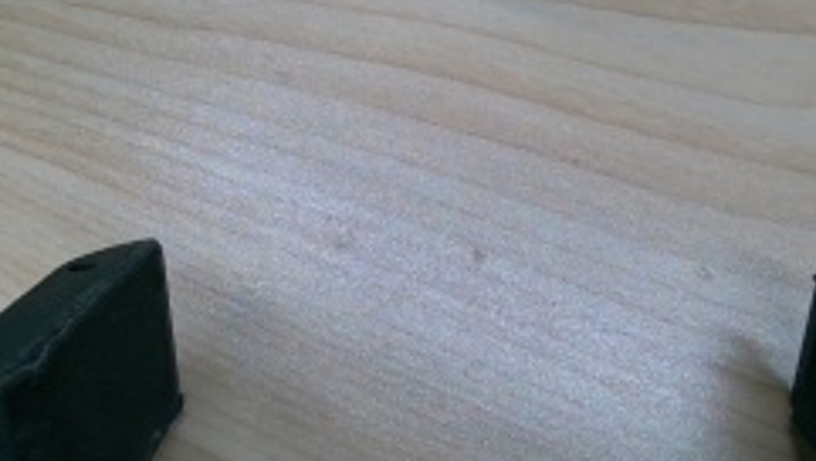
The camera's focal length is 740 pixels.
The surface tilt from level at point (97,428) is 85 degrees.
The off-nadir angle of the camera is 28 degrees.
